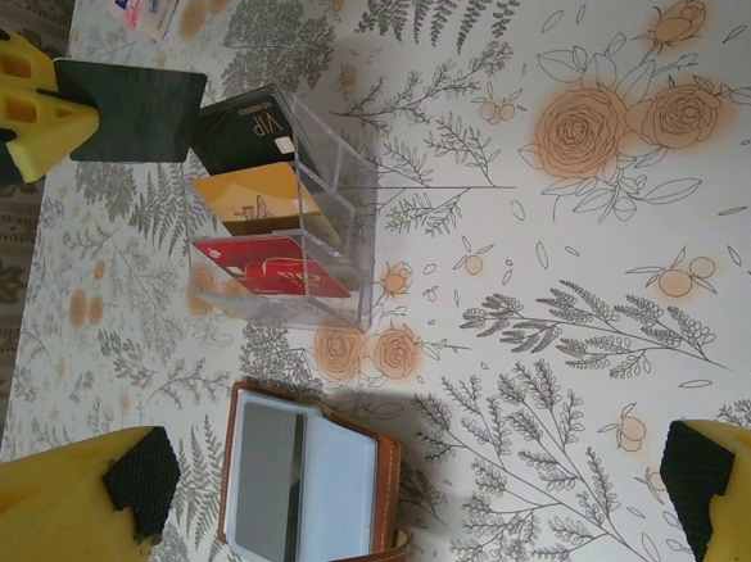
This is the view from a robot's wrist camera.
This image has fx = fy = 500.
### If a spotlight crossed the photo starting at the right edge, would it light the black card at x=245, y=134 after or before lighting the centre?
after

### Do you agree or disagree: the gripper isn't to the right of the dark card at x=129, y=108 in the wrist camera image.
disagree

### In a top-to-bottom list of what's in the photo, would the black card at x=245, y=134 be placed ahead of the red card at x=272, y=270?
yes

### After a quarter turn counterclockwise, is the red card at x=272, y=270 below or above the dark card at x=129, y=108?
above

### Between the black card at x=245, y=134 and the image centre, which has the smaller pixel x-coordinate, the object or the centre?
the object

